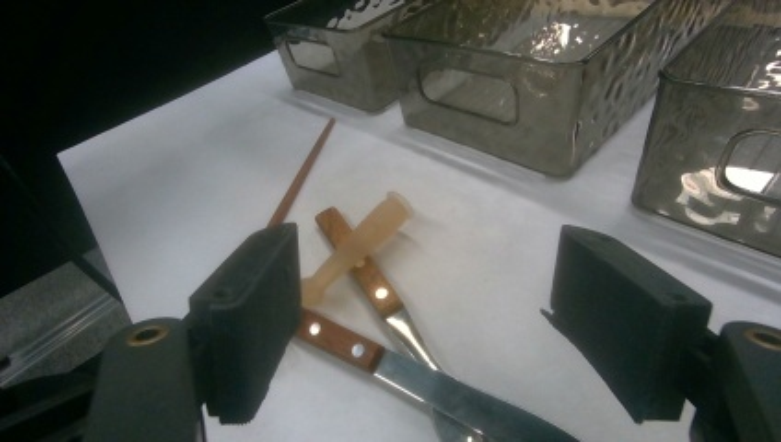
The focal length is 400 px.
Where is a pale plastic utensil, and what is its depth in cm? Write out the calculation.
Location: (361, 247)
Opposite edges: (342, 239), (363, 261)
Span in the image = √((363 - 342)² + (261 - 239)²) = 30 px
Actual span ≈ 1.7 cm
Depth = focal length × actual span / span in the image = 400 × 1.7 / 30 = 22.7 cm
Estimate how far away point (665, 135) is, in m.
0.183
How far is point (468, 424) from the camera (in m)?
0.153
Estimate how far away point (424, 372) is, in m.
0.171
